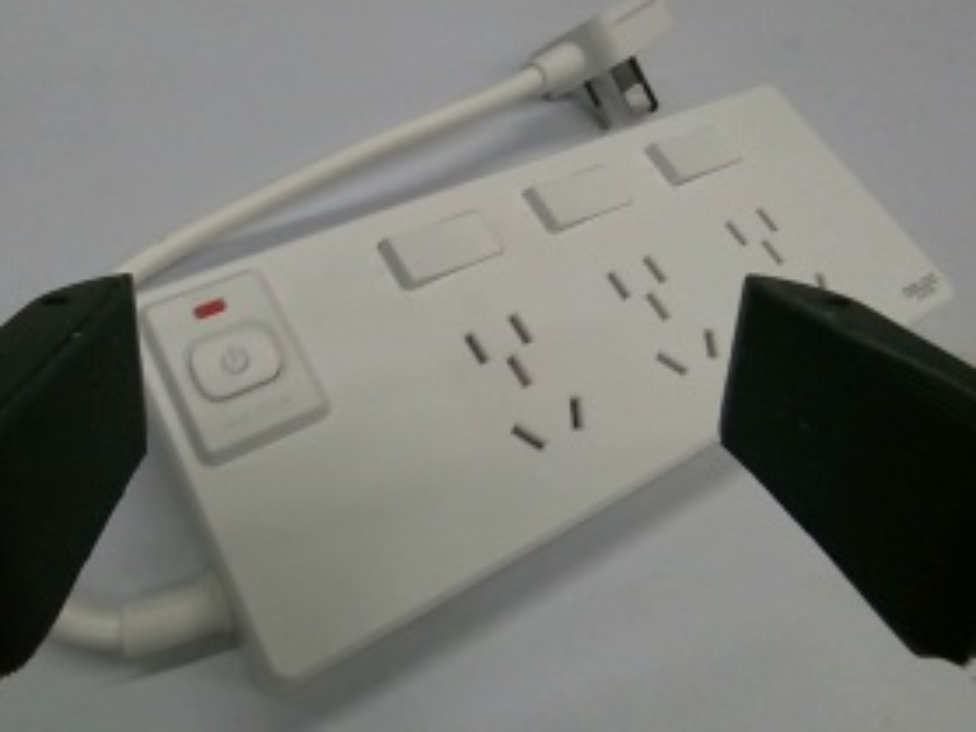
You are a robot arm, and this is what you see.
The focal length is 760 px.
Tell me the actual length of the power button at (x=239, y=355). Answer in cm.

1.9 cm

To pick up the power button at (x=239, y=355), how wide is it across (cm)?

1.3 cm

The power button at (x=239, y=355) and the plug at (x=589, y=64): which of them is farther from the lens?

the plug

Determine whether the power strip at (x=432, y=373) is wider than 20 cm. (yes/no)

no

